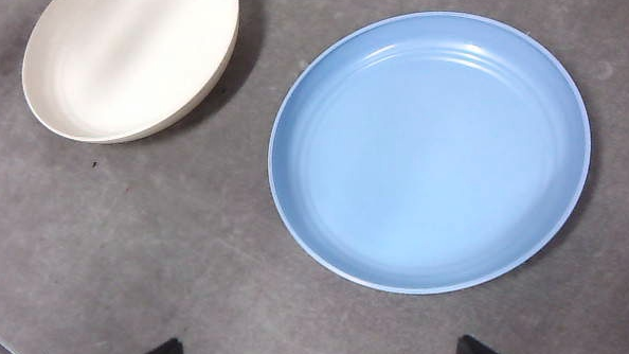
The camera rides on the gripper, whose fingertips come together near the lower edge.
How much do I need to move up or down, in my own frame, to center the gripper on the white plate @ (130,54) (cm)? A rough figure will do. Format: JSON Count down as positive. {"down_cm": -7}
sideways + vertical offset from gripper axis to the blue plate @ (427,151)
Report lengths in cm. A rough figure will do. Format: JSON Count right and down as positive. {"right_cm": 7, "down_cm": -1}
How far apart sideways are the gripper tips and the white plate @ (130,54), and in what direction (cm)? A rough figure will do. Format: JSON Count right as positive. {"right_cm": -16}
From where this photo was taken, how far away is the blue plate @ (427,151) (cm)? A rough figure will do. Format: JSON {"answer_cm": 32}
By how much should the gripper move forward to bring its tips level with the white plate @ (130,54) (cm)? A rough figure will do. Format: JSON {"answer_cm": 34}
